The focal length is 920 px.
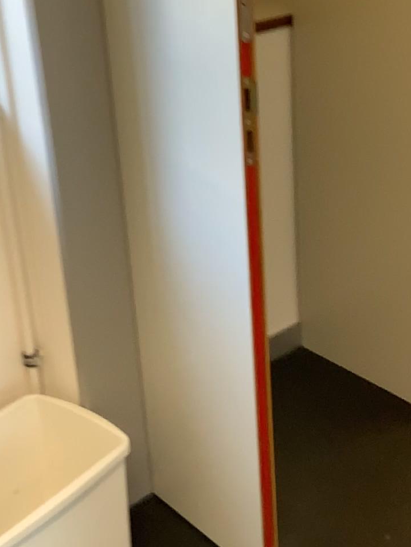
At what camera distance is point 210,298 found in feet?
5.80

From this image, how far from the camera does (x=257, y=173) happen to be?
8.26ft

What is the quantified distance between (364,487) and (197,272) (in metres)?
0.77

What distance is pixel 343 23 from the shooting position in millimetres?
2207

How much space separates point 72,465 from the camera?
6.72ft

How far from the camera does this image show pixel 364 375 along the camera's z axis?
8.45 ft

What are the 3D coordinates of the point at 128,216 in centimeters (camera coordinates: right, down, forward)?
(-16, -12, 189)

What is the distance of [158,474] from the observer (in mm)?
2196

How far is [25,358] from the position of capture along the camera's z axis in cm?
217

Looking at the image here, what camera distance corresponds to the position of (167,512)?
2174mm

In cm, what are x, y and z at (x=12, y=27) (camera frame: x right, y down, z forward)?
(-37, -48, 174)

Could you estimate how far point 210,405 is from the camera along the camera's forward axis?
190 cm

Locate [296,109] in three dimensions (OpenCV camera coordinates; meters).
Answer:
(0.25, -0.45, 2.46)
